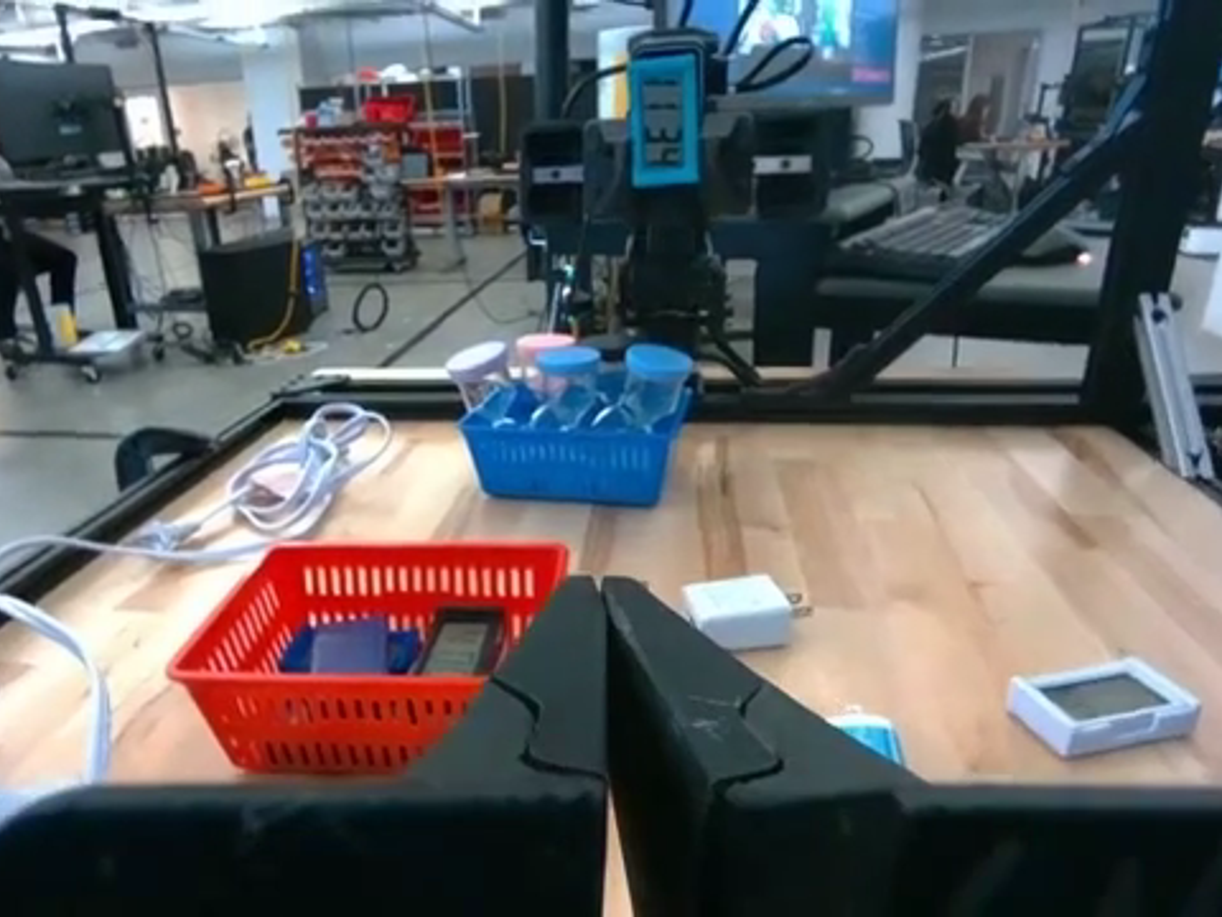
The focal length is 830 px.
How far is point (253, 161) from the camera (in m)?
4.800
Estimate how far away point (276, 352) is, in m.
4.187
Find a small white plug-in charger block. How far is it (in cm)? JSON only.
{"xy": [742, 610], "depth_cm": 40.4}
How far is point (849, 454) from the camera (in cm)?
64.1
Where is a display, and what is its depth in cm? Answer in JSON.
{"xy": [849, 77], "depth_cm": 124.6}
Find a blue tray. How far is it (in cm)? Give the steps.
Location: (579, 467)
Edges: (469, 446), (670, 449)
Apparent span = sqrt((670 - 469)^2 + (449 - 446)^2) = 201 px
Real span: about 14.0 cm
Distance from the camera = focal length * real span / apparent span = 830 * 14.0 / 201 = 57.8 cm
